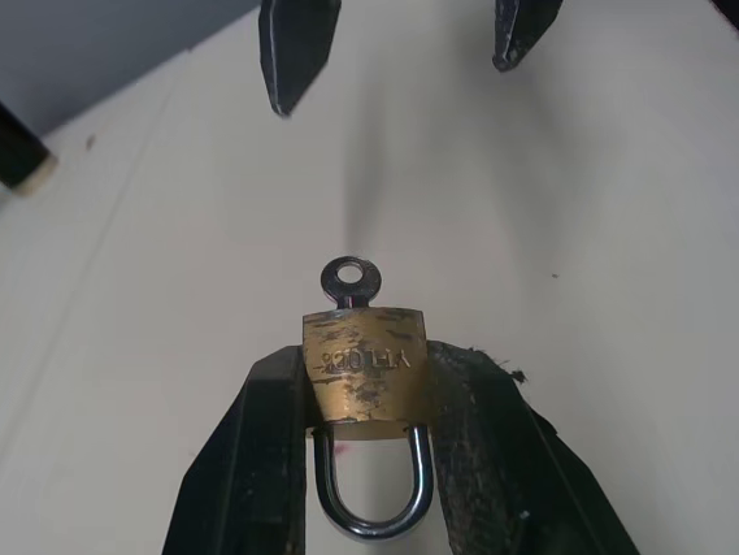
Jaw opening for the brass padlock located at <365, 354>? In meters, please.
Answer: 0.020 metres
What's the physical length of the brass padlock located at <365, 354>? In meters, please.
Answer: 0.053 metres
